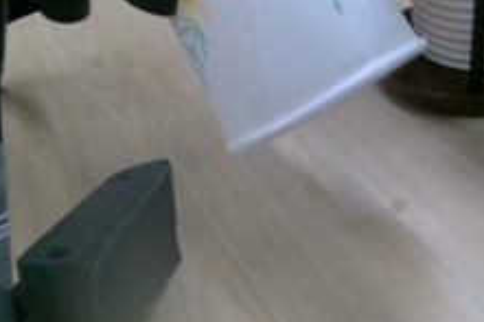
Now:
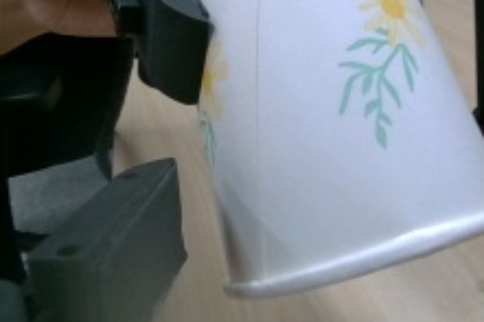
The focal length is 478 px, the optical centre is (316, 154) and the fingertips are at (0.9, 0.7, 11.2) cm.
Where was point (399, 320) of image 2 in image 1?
[319, 251]
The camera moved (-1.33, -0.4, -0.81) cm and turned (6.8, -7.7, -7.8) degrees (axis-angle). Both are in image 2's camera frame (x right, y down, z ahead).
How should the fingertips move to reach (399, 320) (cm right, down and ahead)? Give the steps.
Match in image 1: (319, 251)
Lens distortion: small
Corrected for the turn = (319, 251) rotated by (-6.8, 7.7, 7.8) degrees = (367, 317)
Shift in x = 367 - 399 = -32 px
Pixels from centre = 367 - 316 = 51 px
Depth = (focal length * move right - pixels from centre * move ahead) / shift = (478 * (-1.33) - 51 * (-0.81)) / (-32) = (-635.74 - (-41.31)) / (-32) = -594.43 / (-32) = 18.6 cm
Right of the camera = (x - centre x) * depth / focal length = (399 - 316) * 18.6 / 478 = 3.2 cm
Down from the camera = (y - centre y) * depth / focal length = (320 - 154) * 18.6 / 478 = 6.5 cm
Offset = (right, down, depth) - fingertips = (3.2, 6.5, 18.6) - (0.9, 0.7, 11.2) = (2.3, 5.8, 7.4) cm
Between the fingers? no
